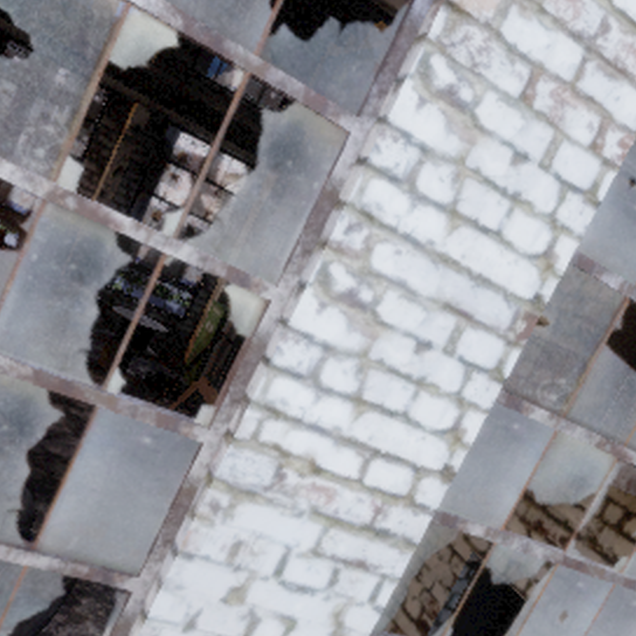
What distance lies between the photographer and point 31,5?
748 inches

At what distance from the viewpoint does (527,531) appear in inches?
363

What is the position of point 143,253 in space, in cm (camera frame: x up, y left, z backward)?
(336, 966, -4146)

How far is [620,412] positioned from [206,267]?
707cm

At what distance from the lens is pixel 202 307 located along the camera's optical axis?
75.9ft

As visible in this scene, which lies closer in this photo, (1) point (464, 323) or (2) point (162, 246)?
(2) point (162, 246)

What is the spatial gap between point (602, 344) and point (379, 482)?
5910 mm

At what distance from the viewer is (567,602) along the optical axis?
8.31 m

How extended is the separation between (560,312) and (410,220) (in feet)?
21.2

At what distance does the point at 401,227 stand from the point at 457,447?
157 cm

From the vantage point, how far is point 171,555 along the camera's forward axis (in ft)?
14.9

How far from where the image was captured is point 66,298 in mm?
18705

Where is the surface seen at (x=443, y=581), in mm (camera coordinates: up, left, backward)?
(-3668, -1718, -10109)

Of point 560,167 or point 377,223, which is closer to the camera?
point 377,223

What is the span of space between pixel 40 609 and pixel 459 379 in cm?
486

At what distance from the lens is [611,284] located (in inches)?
210

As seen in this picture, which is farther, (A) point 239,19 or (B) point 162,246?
(A) point 239,19

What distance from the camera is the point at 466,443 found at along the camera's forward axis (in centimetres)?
504

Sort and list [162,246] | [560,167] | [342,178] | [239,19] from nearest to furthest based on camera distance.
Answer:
[162,246], [342,178], [560,167], [239,19]

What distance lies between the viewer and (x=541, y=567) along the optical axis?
8.81 meters

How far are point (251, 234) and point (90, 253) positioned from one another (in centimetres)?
469

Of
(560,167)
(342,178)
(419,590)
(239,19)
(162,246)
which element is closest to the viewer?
(162,246)

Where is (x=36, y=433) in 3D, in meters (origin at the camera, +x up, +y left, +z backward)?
(-2.02, 4.82, -12.54)
